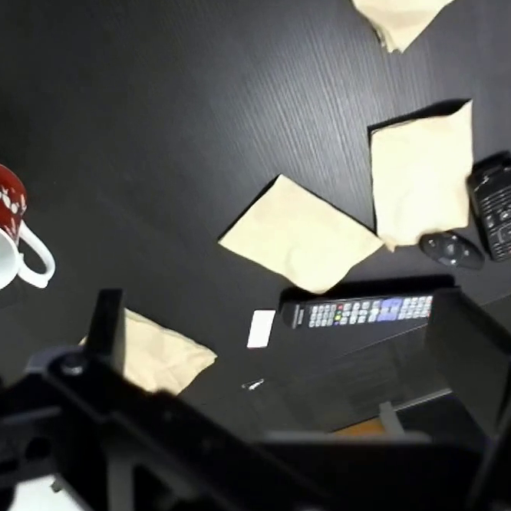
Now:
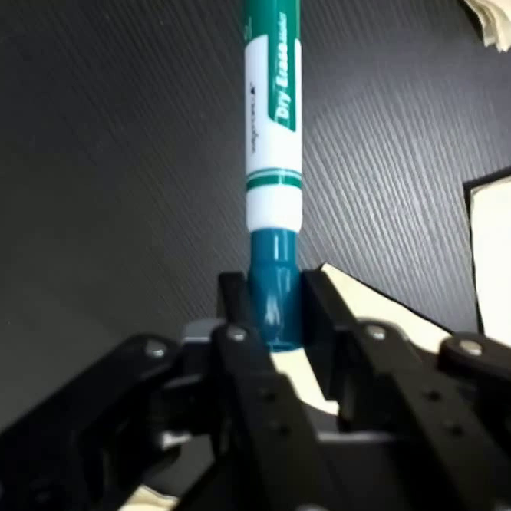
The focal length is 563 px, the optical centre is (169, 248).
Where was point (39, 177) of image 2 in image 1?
[109, 117]
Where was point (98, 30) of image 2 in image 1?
[155, 29]
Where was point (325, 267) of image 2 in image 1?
[280, 177]
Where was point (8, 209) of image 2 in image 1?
[86, 136]
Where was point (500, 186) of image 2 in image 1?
[389, 129]
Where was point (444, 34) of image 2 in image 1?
[361, 36]
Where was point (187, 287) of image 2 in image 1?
[194, 189]
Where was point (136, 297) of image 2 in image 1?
[161, 195]
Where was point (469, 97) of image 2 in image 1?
[371, 75]
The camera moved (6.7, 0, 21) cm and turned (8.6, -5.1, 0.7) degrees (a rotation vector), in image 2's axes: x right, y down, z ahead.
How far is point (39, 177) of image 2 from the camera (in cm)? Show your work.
In image 1: (109, 117)
Lens distortion: small
Corrected for the turn = (109, 117) rotated by (-8.6, 5.1, -0.7) degrees = (159, 205)
Disparity in x = 159 − 39 = 120 px
Pixels from centre = 159 − 169 = -10 px
Depth = (focal length × move right − pixels from centre × move ahead) ÷ disparity = (563 × 6.7 − (-10) × 21) ÷ 120 = (3772.1 − (-210)) ÷ 120 = 3982.1 ÷ 120 = 33.2 cm
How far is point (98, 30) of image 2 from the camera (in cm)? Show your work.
In image 1: (155, 29)
Lens distortion: small
Corrected for the turn = (155, 29) rotated by (-8.6, 5.1, -0.7) degrees = (203, 121)
Disparity in x = 203 − 98 = 105 px
Pixels from centre = 203 − 169 = 34 px
Depth = (focal length × move right − pixels from centre × move ahead) ÷ disparity = (563 × 6.7 − 34 × 21) ÷ 105 = (3772.1 − 714) ÷ 105 = 3058.1 ÷ 105 = 29.1 cm
